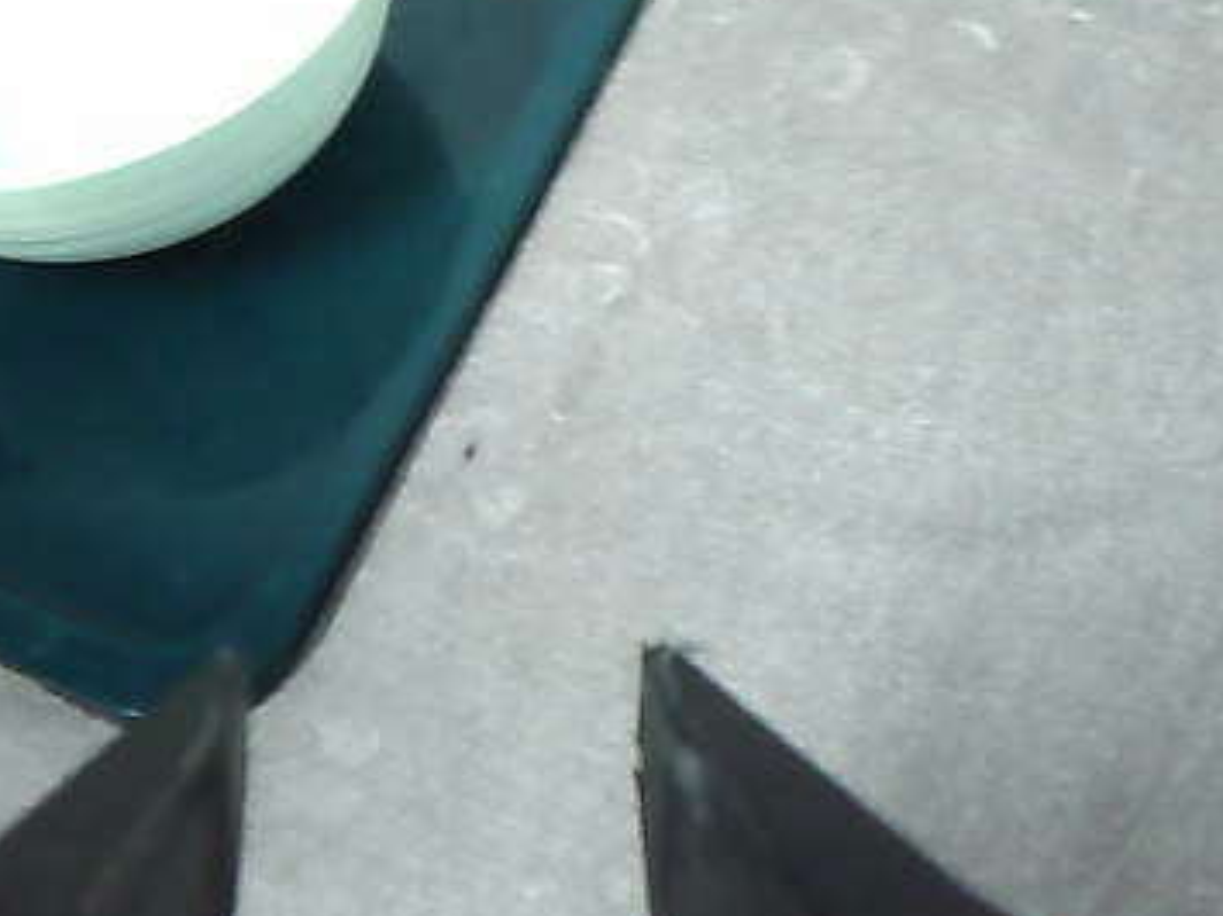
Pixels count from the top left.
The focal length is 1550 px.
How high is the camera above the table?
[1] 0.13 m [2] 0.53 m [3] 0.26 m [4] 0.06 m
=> 3
